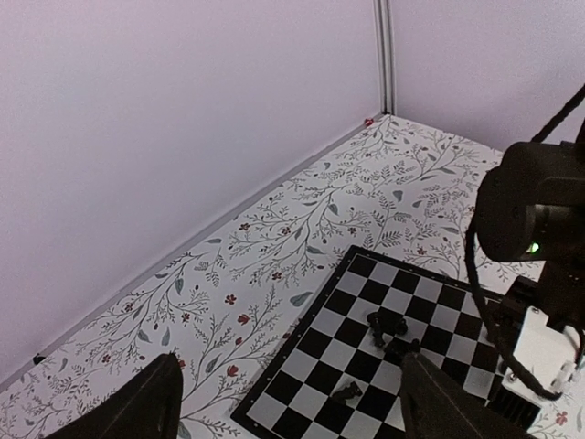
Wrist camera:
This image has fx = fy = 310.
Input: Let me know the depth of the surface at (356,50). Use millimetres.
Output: Roughly 647 mm from the viewpoint.
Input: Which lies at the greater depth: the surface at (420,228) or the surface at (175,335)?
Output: The surface at (420,228) is farther.
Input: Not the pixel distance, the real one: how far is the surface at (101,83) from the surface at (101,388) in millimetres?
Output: approx 418 mm
